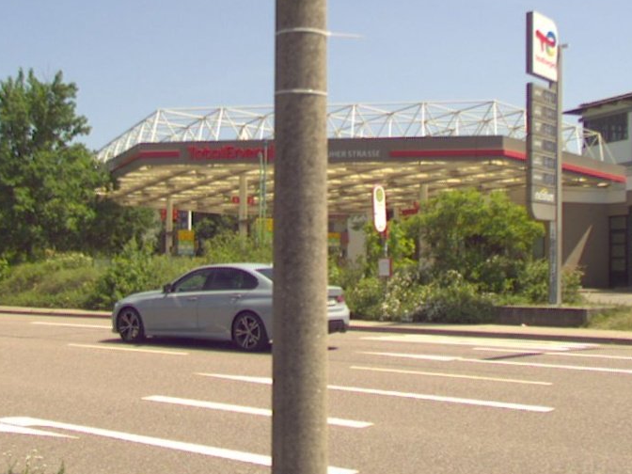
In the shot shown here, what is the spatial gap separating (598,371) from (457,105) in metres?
24.2

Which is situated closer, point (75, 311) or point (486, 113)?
point (75, 311)

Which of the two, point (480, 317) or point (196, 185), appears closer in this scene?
point (480, 317)

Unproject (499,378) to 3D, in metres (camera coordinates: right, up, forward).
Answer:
(2.22, -1.70, 11.83)

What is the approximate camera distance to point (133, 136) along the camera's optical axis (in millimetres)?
42054

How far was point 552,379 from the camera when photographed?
11.9 metres

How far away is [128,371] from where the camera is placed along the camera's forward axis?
12.6 m

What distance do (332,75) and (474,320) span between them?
19227 millimetres

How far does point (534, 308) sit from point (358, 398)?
1245cm

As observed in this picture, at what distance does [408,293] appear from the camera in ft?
78.5

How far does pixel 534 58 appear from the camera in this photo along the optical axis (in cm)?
2205

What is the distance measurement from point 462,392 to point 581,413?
1554 millimetres

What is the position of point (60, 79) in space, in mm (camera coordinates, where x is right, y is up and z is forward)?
(-10419, 6223, 37376)

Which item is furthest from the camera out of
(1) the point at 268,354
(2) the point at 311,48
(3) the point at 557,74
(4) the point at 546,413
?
(3) the point at 557,74

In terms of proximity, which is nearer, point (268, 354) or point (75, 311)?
point (268, 354)

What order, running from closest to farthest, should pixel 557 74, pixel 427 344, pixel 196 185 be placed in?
1. pixel 427 344
2. pixel 557 74
3. pixel 196 185

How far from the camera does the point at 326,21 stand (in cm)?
340

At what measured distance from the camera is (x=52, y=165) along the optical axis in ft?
126

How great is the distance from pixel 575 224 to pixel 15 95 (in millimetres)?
24347

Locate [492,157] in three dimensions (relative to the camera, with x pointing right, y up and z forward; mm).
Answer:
(6117, 2720, 33952)

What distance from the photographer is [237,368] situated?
13076 millimetres

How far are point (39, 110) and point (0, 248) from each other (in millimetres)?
5758

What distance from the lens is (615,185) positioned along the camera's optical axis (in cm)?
4238
